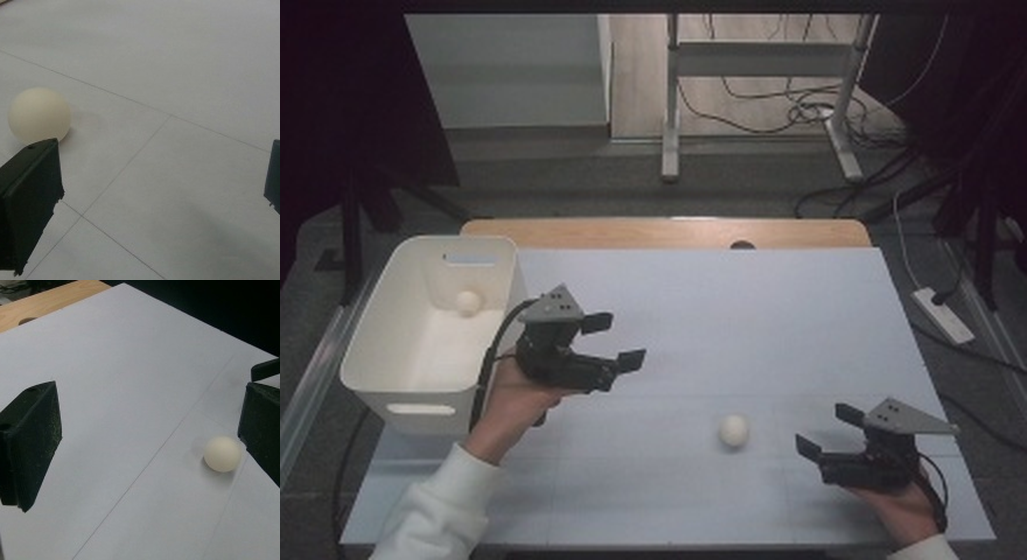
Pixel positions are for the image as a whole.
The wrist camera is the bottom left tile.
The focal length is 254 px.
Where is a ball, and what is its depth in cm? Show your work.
Position in the image: (222, 453)
Edge pixels: (203, 454), (243, 454)
Span in pixels = 243 − 203 = 40 px
Actual span ≈ 4.2 cm
Distance from the camera = focal length × actual span ÷ span in pixels = 254 × 4.2 ÷ 40 = 26.7 cm
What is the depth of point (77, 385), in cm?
34.2
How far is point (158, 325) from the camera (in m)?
0.494
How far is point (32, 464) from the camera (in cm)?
8.2
